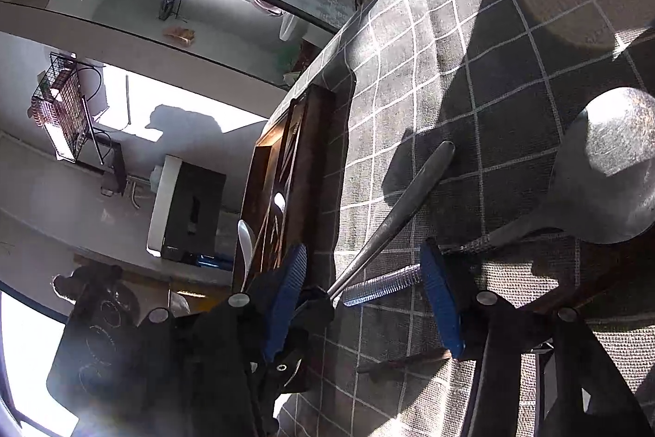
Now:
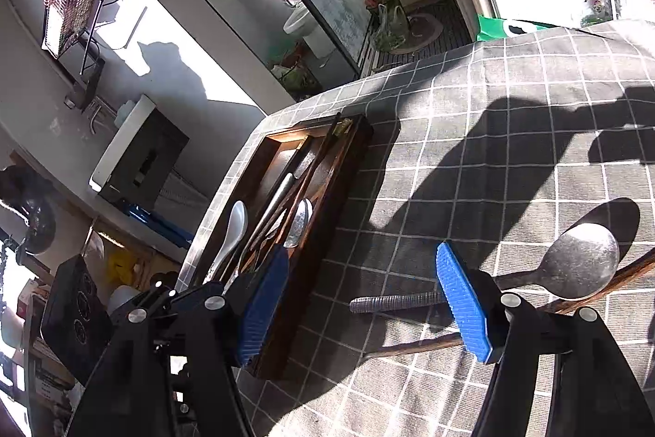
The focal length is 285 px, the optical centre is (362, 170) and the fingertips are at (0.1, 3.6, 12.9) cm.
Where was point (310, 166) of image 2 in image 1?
[289, 158]
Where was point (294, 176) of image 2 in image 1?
[280, 174]
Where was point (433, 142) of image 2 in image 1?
[385, 76]
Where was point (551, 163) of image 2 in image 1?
[521, 33]
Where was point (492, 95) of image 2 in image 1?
out of view
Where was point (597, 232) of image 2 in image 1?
[626, 102]
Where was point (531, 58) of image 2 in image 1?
out of view
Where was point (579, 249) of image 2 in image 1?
[607, 142]
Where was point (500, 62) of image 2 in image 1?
out of view
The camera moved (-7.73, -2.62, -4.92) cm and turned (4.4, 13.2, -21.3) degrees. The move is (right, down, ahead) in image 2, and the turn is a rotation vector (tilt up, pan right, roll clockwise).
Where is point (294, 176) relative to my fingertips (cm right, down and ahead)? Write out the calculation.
Same point in image 1: (280, 174)
Lens distortion: small
Corrected for the turn = (280, 174) rotated by (-4.4, -13.2, 21.3) degrees = (204, 151)
Parallax in x = 204 − 294 = -90 px
Pixels from centre = 204 − 362 = -158 px
Depth = (focal length × move right − pixels from centre × move ahead) / parallax = (285 × (-7.73) − (-158) × (-4.92)) / (-90) = (-2203.05 − 777.36) / (-90) = -2980.41 / (-90) = 33.1 cm
Right of the camera ≈ -8.1 cm
Down from the camera ≈ 0.7 cm
Offset = (right, down, depth) − fingertips = (-8.1, 0.7, 33.1) − (0.1, 3.6, 12.9) = (-8.2, -2.9, 20.2) cm
Between the fingers? no
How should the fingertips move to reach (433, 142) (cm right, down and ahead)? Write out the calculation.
Same point in image 1: (385, 76)
Lens distortion: small
Corrected for the turn = (385, 76) rotated by (-4.4, -13.2, 21.3) degrees = (349, 102)
Parallax in x = 349 − 433 = -84 px
Pixels from centre = 349 − 362 = -13 px
Depth = (focal length × move right − pixels from centre × move ahead) / parallax = (285 × (-7.73) − (-13) × (-4.92)) / (-84) = (-2203.05 − 63.96) / (-84) = -2267.01 / (-84) = 27.0 cm
Right of the camera ≈ 7.0 cm
Down from the camera ≈ -2.8 cm
Offset = (right, down, depth) − fingertips = (7.0, -2.8, 27.0) − (0.1, 3.6, 12.9) = (6.9, -6.4, 14.1) cm
Between the fingers? no
